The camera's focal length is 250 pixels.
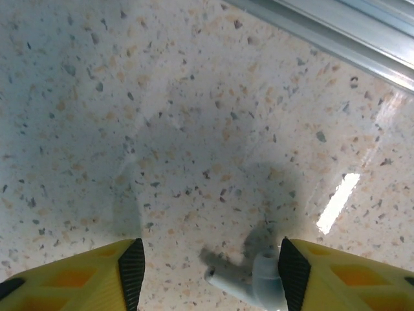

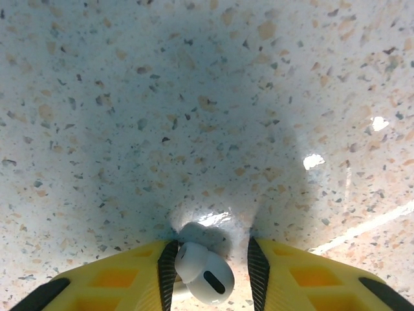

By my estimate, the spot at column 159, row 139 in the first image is 9.2 cm from the camera.
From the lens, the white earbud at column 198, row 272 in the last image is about 8.5 cm away.
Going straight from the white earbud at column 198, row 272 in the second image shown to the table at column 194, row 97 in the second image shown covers 5.7 cm.
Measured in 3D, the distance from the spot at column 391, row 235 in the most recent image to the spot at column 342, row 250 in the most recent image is 1.7 cm.
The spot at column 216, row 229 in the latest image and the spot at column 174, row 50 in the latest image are 5.9 cm apart.
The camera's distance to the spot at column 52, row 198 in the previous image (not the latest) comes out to 9.7 cm.
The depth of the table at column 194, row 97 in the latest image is 7.1 cm.
